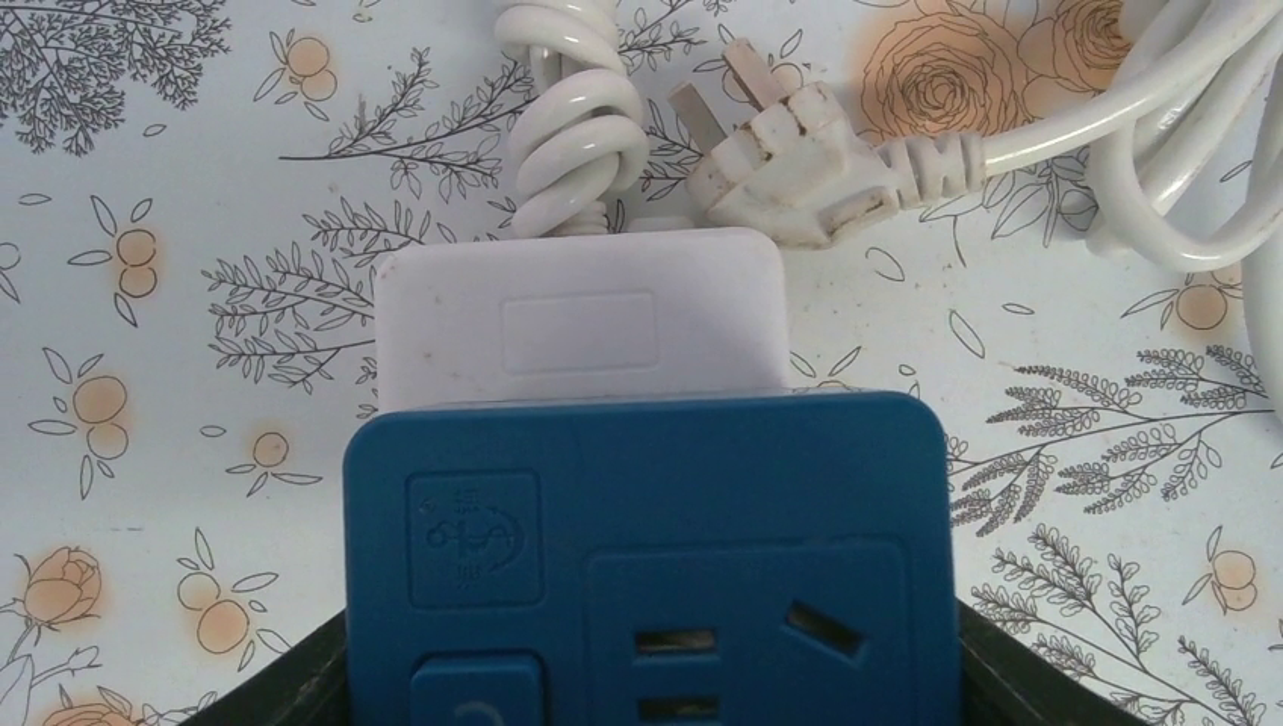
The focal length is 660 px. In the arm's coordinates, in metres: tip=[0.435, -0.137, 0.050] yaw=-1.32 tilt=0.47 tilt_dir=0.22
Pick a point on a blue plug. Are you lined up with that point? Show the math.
Blue plug: pixel (639, 563)
Going straight down, the gripper lands at: (656, 597)
Offset right in the picture ≈ -0.001 m
Offset up in the picture ≈ 0.015 m
Picture right, in the arm's axes = (cos(yaw), sin(yaw)) = (cos(-1.32), sin(-1.32)) = (0.248, -0.969)
Picture up, in the arm's axes = (-sin(yaw), cos(yaw)) = (0.969, 0.248)
Move = offset right * picture right + offset up * picture up = -0.001 * (0.248, -0.969) + 0.015 * (0.969, 0.248) = (0.014, 0.005) m
New position = tip + move = (0.435, -0.137) + (0.014, 0.005) = (0.449, -0.132) m
Distance to move = sqrt(0.014^2 + 0.005^2) = 0.015 m
Lined up (within 0.02 m)? 0.015 < 0.02, so yes
